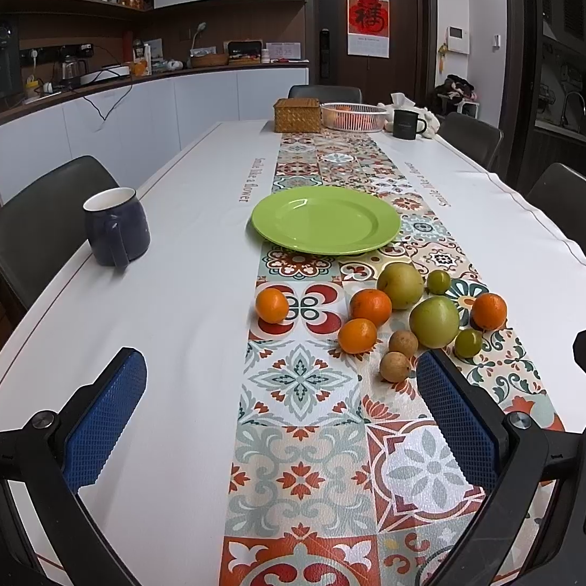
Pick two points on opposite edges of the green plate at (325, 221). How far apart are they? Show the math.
True size ≈ 21.8 cm
Edge pixels: (252, 220), (400, 220)
Size in the image = 400 − 252 = 148 px
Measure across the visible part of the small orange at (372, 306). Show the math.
True size ≈ 4.1 cm
Edge pixels: (351, 298), (391, 313)
Size in the image = √((391 − 351)² + (313 − 298)²) = 43 px
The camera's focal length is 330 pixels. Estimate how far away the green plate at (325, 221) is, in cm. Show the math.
Depth = focal length × true size ÷ size in the image = 330 × 21.8 ÷ 148 = 48.6 cm
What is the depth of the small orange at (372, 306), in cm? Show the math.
Depth = focal length × true size ÷ size in the image = 330 × 4.1 ÷ 43 = 31.5 cm
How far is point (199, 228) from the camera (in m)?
0.498
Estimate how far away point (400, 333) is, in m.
0.275
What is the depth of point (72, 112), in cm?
96.8
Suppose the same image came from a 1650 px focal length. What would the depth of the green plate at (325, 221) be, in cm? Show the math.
Depth = focal length × true size ÷ size in the image = 1650 × 21.8 ÷ 148 = 243.0 cm
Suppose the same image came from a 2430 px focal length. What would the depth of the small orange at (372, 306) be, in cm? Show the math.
Depth = focal length × true size ÷ size in the image = 2430 × 4.1 ÷ 43 = 231.7 cm
